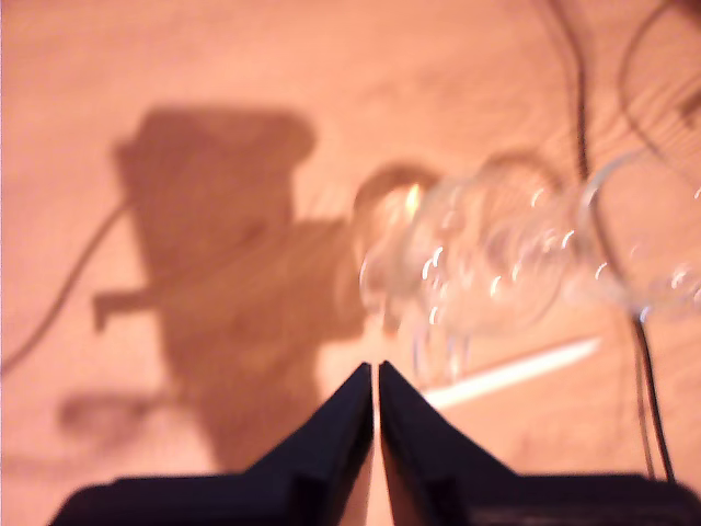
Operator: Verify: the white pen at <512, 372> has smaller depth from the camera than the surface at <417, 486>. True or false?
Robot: false
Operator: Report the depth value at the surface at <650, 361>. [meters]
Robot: ~0.316 meters
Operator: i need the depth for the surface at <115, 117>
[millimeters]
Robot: ~268 millimeters
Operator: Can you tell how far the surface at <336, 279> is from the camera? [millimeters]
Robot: ~282 millimeters
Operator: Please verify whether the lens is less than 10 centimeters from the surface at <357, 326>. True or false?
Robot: false
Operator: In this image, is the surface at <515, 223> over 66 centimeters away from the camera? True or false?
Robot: false
